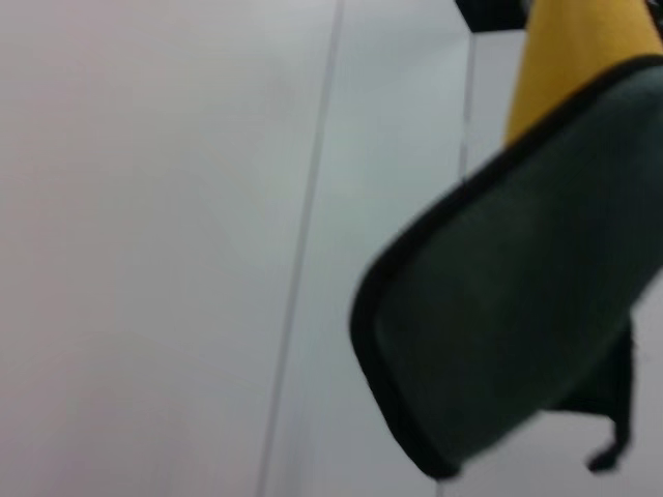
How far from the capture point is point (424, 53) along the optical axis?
33.87 inches

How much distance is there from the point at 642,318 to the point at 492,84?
0.45m

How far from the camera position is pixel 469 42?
103.8cm

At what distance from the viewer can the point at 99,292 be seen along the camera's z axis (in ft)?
1.24

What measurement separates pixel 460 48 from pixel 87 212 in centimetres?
77.3

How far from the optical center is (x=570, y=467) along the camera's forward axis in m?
0.78

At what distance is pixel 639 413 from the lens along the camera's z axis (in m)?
0.77

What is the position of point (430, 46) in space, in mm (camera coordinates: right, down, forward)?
(148, -287, 886)

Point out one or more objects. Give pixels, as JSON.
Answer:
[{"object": "towel", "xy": [518, 281]}]

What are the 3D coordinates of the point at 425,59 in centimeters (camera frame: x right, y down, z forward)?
(13.7, -26.1, 86.2)

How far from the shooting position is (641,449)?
0.76m

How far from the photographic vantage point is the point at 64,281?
1.177 feet

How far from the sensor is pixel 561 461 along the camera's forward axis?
0.78m
